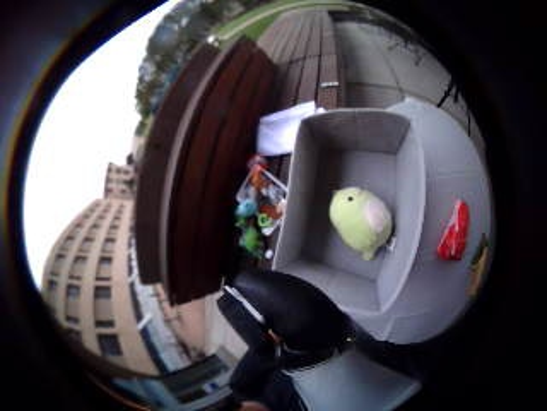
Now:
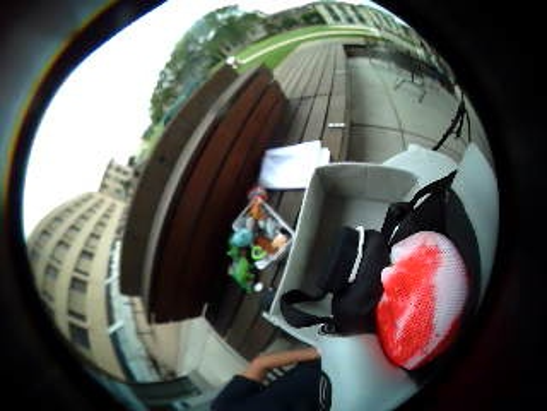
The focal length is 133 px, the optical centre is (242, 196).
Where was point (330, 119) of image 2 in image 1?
[323, 78]
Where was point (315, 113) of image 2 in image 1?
[306, 75]
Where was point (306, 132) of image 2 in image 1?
[299, 95]
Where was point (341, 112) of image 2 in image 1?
[333, 71]
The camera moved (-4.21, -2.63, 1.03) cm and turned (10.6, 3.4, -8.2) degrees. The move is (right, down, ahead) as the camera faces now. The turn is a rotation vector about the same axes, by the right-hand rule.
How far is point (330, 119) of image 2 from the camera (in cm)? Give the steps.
Match in image 1: (323, 78)
Lens distortion: too large to triangulate
Depth ≈ 83.0 cm
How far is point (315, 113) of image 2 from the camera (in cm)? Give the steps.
Match in image 1: (306, 75)
Lens distortion: too large to triangulate
Depth ≈ 93.9 cm
